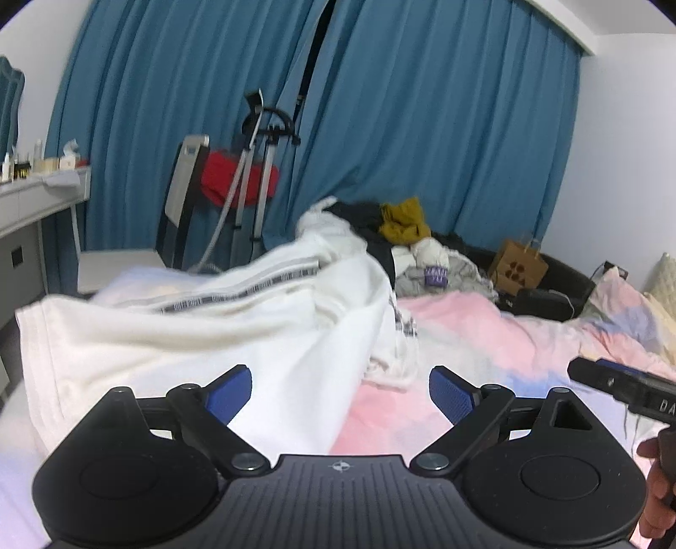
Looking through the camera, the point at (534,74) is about 1.36 metres away.
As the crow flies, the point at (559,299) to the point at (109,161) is 2.35 metres.
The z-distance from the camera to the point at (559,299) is 1.12 metres.
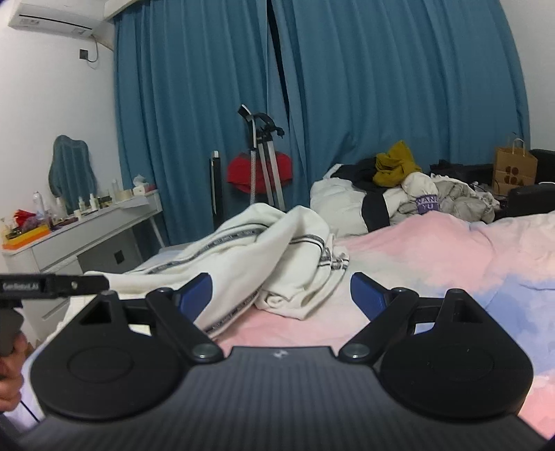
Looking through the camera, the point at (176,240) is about 1.95 metres away.
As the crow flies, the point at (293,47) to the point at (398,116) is 0.80 metres.
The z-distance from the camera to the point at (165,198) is 1.88 metres.
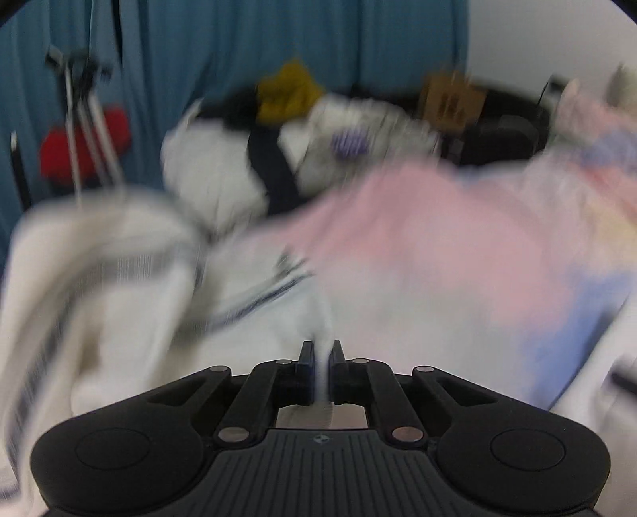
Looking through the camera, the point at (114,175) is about 0.83 metres away.
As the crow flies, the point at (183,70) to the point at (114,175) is 0.51 metres.
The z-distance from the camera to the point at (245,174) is 0.75 metres.
